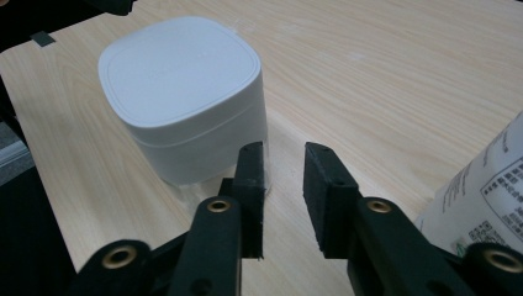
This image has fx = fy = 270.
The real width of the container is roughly 0.069m.
